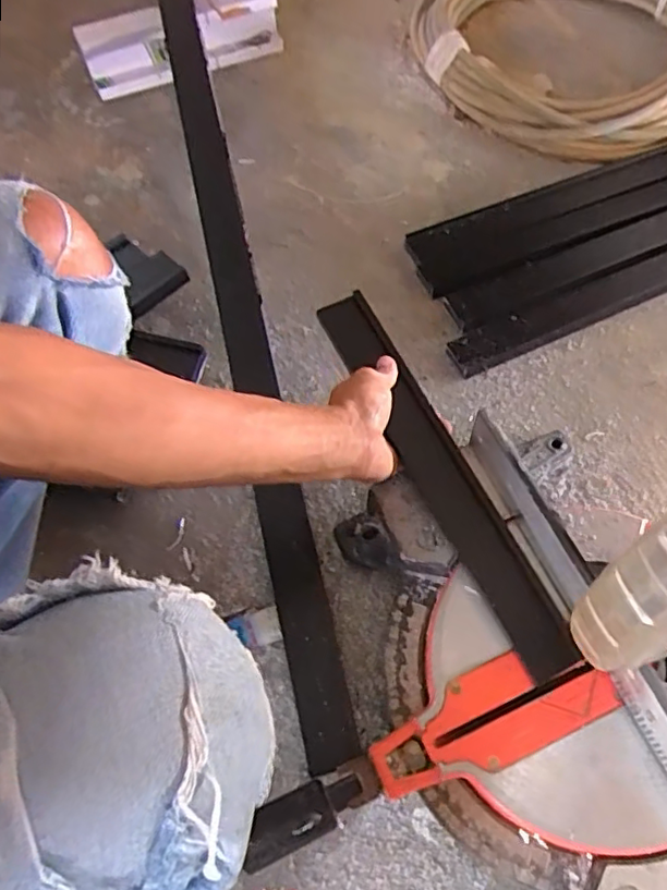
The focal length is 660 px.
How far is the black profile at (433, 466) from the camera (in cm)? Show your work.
Endpoints: (333, 302), (562, 671)
Real span ≈ 37.5 cm
Span in the image = √((562 − 333)² + (671 − 302)²) = 434 px
Distance from the camera = focal length × real span / span in the image = 660 × 37.5 / 434 = 57.0 cm
